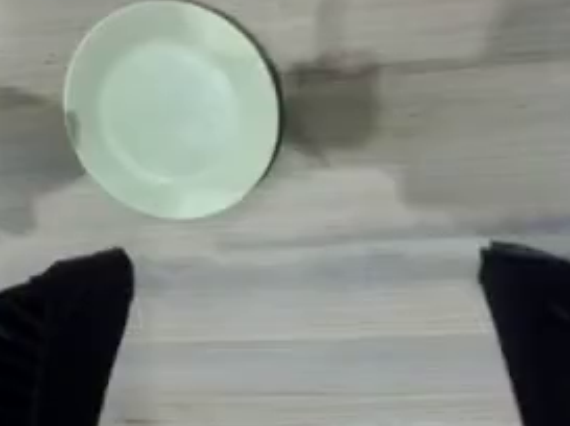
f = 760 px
**Question:** Determine whether the plate is narrower than 0.3 m.
**Answer:** Yes

**Question:** Depth of the plate from the viewer?
**Answer:** Approximately 0.393 m

